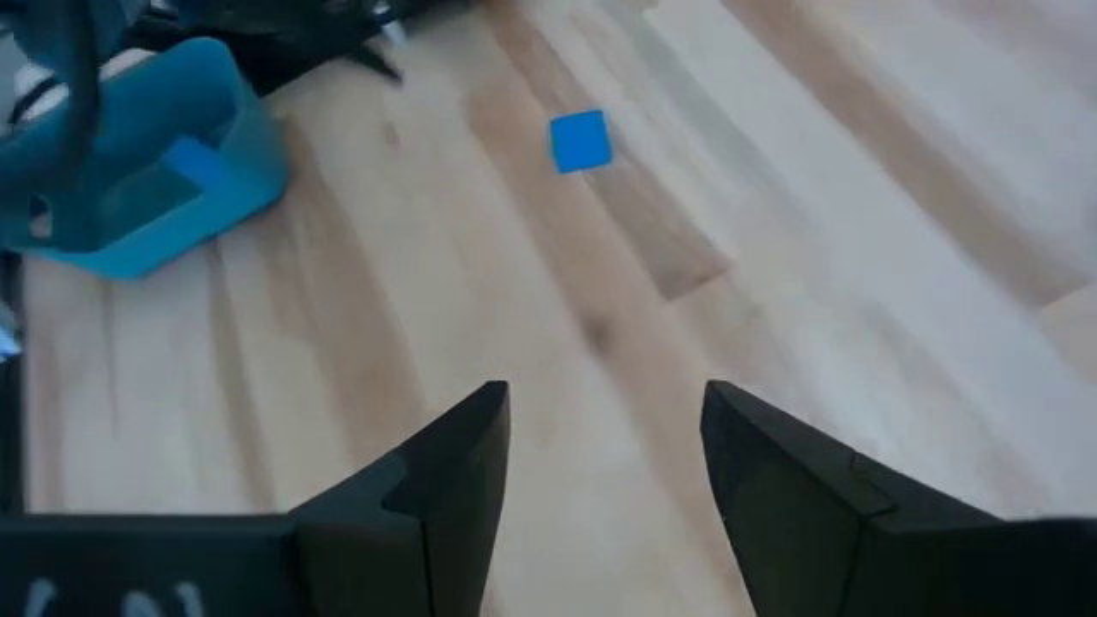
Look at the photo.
To slide the blue bin at (184, 170) away from the centre of the photo, which side of it should I push, right or left? -> Right.
Pushing it away from the image centre, which direction does the blue bin at (184, 170) go: left or right? -> Left.
